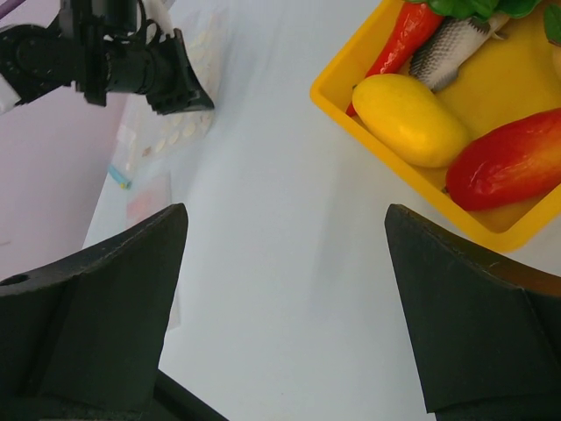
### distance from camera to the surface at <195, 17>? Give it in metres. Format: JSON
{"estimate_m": 0.770}

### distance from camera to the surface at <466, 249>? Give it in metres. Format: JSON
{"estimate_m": 0.091}

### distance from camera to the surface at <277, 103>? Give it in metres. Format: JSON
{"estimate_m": 0.538}

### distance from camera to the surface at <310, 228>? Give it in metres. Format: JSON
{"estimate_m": 0.412}

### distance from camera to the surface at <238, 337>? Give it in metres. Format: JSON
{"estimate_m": 0.413}

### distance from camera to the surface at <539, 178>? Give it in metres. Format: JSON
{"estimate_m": 0.245}

